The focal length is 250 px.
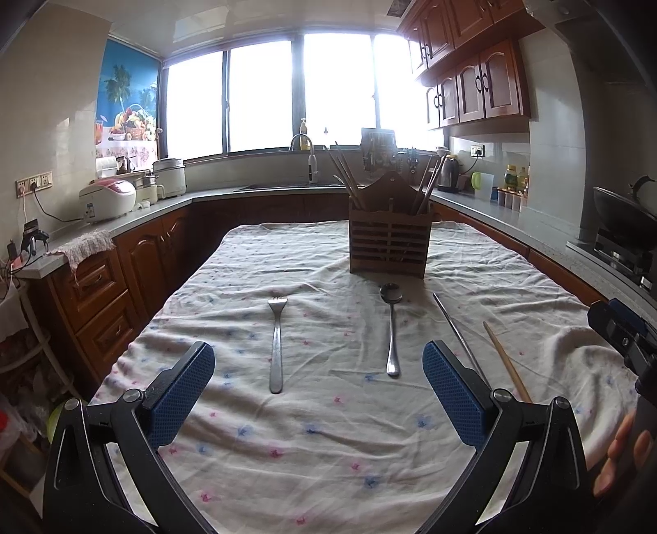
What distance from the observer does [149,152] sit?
5.780ft

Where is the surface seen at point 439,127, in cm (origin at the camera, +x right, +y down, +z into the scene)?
(91.8, -105.6, 150.0)

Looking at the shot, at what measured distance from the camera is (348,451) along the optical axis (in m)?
0.161

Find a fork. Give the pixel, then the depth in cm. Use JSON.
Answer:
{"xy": [276, 343], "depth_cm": 29.0}

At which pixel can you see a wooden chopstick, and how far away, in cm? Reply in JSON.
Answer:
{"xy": [506, 362], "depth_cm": 22.1}

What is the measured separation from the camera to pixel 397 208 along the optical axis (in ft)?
1.416

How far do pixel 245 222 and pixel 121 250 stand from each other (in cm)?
78.9

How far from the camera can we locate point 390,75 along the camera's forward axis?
5.584ft

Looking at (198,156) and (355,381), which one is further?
(198,156)

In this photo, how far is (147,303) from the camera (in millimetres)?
1015

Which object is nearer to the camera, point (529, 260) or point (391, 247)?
point (391, 247)

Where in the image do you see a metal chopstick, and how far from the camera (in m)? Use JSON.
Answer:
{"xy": [459, 337], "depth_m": 0.278}

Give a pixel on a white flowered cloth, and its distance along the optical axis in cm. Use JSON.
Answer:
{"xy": [329, 431], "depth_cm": 17.9}

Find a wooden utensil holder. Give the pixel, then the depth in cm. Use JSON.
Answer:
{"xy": [389, 251], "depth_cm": 44.0}

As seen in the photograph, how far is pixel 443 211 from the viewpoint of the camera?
1.130 m

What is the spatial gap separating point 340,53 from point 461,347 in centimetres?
244.3

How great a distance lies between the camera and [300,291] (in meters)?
0.407

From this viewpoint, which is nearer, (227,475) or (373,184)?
(227,475)

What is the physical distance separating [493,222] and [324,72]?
6.341 feet

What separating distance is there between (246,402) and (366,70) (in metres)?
2.458

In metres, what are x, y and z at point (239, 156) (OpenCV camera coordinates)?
(-0.632, -0.937, 1.884)

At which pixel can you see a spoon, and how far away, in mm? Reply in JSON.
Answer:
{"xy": [391, 325], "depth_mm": 316}

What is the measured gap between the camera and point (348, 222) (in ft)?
2.472
